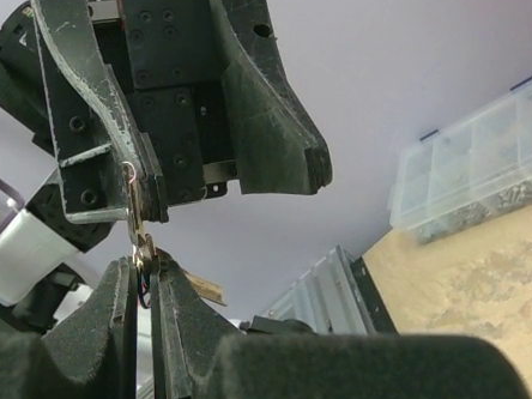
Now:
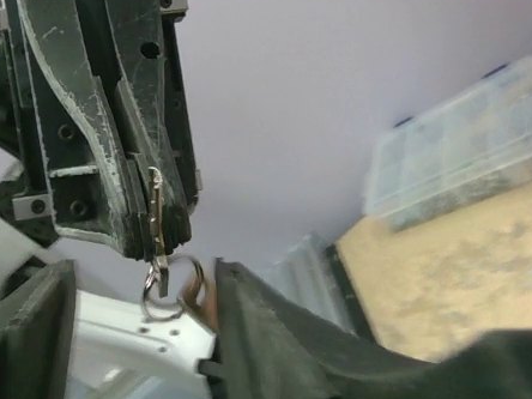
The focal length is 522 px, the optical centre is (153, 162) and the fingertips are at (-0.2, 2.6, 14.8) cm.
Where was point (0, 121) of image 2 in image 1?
[41, 126]
